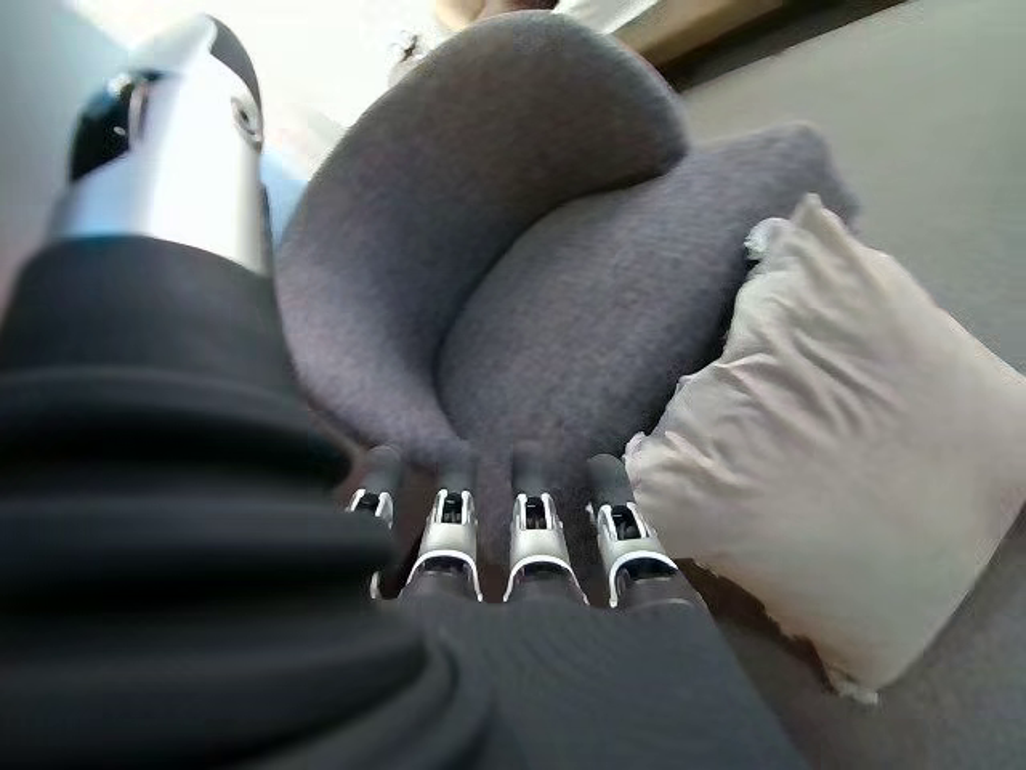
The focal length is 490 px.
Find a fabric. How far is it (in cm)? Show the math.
Location: (836, 466)
Endpoints: (739, 582), (949, 317)
Span in the image = sqrt((949 - 739)^2 + (582 - 317)^2) = 338 px
Real span: about 31.6 cm
Depth = focal length * real span / span in the image = 490 * 31.6 / 338 = 45.8 cm
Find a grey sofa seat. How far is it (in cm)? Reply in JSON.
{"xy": [510, 263], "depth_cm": 94.5}
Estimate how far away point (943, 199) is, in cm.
78.6
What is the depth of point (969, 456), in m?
0.450
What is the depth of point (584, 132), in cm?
76.4
